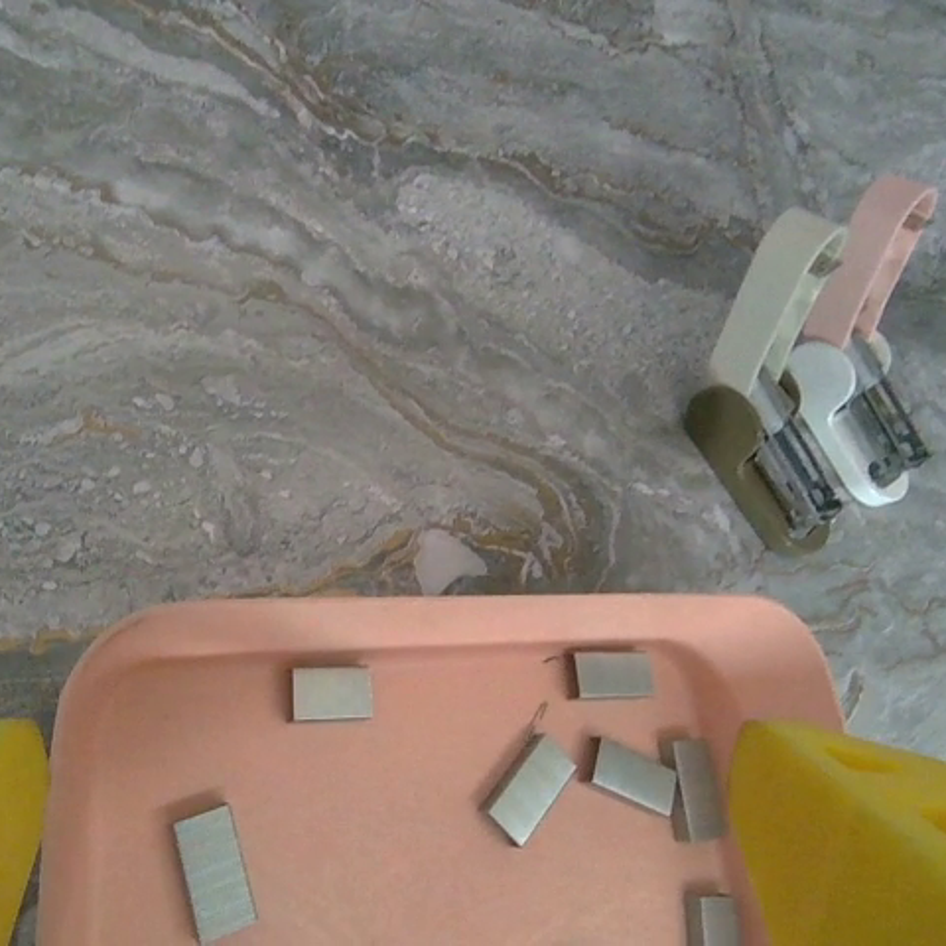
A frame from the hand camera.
distance left right from fingers to the pink tray seen at (369, 842)?
0.4 centimeters to the left
sideways move needed to align with the stapler seen at (745, 428)?
11.4 centimeters to the right
From what the wrist cam shows, up or down to be dead-on the pink tray seen at (369, 842)?
down
